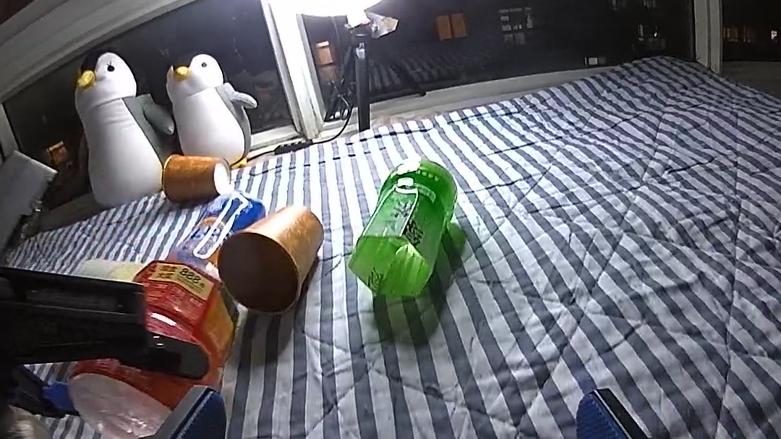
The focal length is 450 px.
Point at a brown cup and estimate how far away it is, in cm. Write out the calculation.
Location: (270, 262)
Opposite edges: (256, 222), (296, 300)
Apparent span = √((296 − 256)² + (300 − 222)²) = 88 px
Actual span ≈ 6.8 cm
Distance = focal length × actual span / apparent span = 450 × 6.8 / 88 = 34.8 cm
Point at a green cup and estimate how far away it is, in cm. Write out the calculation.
Location: (405, 233)
Opposite edges: (372, 213), (442, 245)
Apparent span = √((442 − 372)² + (245 − 213)²) = 77 px
Actual span ≈ 5.7 cm
Distance = focal length × actual span / apparent span = 450 × 5.7 / 77 = 33.3 cm
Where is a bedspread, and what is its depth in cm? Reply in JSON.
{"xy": [614, 233], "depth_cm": 34.9}
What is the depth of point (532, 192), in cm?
43.1
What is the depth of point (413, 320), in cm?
31.5
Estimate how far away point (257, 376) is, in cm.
29.6
